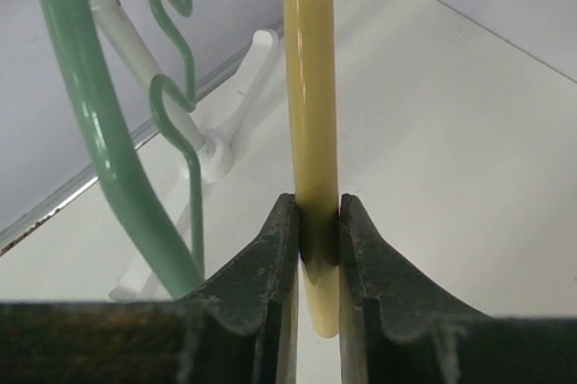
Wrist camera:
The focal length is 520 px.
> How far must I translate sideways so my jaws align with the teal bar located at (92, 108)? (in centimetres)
Left: 6 cm.
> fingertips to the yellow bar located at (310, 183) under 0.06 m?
Yes.
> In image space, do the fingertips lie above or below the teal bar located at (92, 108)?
Below.
